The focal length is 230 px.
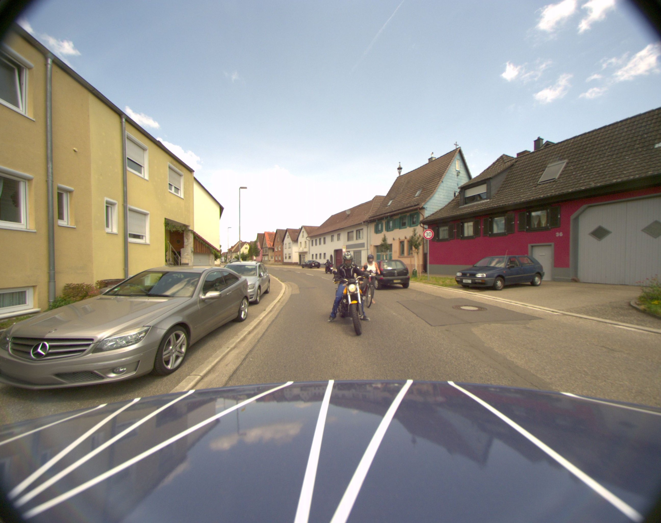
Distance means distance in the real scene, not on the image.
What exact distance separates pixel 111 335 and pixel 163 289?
251 cm

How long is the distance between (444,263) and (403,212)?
6.36 metres

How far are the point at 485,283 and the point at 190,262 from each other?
1522 cm

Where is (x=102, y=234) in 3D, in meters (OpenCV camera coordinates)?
(-7.58, -0.98, 7.67)

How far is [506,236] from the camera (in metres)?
14.2

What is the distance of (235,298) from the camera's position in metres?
5.42

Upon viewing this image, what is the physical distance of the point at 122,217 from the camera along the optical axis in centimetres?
840

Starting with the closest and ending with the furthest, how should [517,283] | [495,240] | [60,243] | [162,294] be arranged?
[162,294], [60,243], [517,283], [495,240]

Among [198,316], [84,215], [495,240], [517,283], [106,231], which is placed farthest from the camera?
[495,240]

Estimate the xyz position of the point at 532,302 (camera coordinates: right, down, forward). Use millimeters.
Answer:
(6619, 1263, 7646)

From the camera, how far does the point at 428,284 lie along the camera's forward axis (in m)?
12.7

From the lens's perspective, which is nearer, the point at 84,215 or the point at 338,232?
the point at 84,215

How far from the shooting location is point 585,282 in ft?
36.7

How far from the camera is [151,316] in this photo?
330cm

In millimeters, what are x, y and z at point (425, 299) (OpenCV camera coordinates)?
(3612, 1341, 8932)

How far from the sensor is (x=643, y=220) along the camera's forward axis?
9.56 metres

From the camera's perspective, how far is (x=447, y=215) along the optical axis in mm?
17584

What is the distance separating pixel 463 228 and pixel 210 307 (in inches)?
696

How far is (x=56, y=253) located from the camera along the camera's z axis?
627cm

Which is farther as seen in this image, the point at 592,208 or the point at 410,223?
the point at 410,223

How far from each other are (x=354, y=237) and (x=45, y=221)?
28098mm

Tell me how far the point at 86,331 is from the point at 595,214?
17497 millimetres

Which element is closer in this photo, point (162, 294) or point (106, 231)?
point (162, 294)
